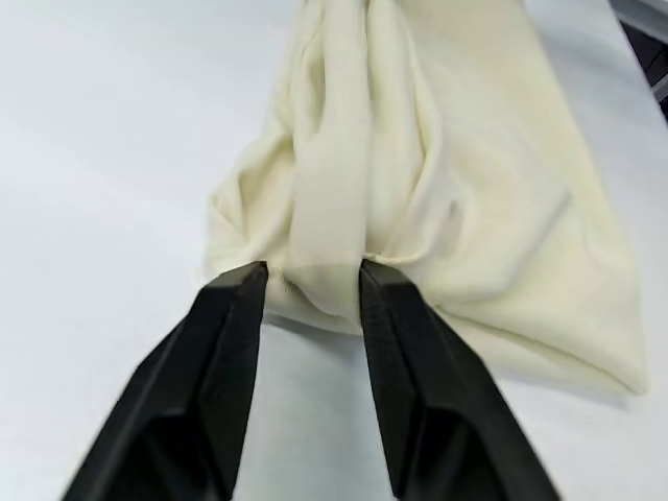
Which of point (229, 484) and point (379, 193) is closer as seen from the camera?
point (229, 484)

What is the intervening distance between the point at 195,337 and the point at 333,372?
0.061 meters

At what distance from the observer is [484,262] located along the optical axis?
4.24 inches

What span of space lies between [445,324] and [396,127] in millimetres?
75

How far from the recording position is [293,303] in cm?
10.1

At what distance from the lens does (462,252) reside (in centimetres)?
11.0

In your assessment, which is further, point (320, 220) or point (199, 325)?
point (320, 220)

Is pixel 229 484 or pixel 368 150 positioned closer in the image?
pixel 229 484

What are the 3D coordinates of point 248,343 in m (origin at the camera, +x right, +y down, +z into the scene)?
(-0.020, 0.019, 0.076)

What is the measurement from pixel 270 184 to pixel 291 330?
54 millimetres

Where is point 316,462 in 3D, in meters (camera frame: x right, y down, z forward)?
(-0.005, 0.061, 0.098)

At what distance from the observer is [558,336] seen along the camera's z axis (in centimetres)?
10.9

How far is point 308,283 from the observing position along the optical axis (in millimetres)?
89

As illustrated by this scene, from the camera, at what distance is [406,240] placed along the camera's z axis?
0.098 m

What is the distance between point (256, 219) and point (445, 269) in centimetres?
6.7

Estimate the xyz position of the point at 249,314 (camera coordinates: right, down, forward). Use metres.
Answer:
(-0.020, 0.012, 0.077)

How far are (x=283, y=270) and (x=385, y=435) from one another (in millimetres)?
51

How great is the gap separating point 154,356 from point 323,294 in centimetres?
4.3

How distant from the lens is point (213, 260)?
4.45 inches

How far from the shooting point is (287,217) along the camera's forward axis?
0.332 feet

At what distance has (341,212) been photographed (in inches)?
3.50
